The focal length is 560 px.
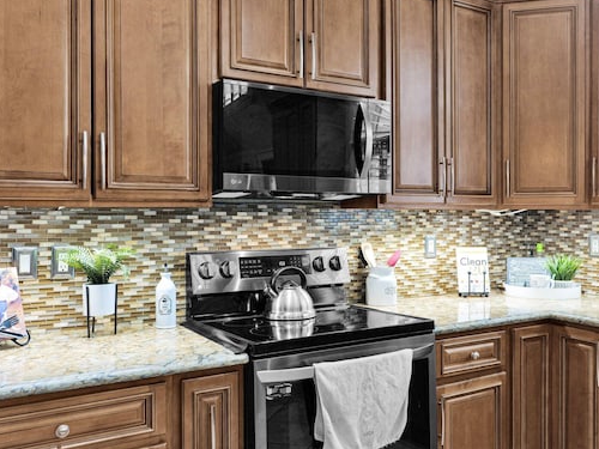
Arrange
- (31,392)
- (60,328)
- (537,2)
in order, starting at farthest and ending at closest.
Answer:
1. (537,2)
2. (60,328)
3. (31,392)

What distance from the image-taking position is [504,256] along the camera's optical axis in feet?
10.5

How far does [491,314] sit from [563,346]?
0.34 metres

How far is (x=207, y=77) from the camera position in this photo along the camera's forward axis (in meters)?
2.04

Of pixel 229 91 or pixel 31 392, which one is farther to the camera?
pixel 229 91

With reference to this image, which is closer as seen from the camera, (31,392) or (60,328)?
(31,392)

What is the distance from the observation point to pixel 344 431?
183cm

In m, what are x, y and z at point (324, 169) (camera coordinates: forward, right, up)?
(2.20, 0.10, 0.22)

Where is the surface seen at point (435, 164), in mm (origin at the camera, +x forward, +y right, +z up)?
(2546, 625, 275)

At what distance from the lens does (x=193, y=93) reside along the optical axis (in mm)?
2013

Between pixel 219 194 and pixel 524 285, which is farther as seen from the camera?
pixel 524 285

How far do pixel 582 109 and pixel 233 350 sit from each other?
1.98 metres

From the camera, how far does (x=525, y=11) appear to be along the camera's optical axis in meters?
2.69

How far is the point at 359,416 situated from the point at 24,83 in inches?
59.3

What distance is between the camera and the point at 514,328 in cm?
236

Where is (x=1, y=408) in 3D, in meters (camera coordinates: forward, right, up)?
(1.43, -0.75, -0.46)

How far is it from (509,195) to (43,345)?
2.12 m

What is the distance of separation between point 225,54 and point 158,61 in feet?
0.83

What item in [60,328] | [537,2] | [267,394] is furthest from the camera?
[537,2]

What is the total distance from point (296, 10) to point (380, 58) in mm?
440

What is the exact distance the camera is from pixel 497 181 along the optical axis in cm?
272

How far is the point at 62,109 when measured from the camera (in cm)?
181

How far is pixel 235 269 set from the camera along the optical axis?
2334 millimetres
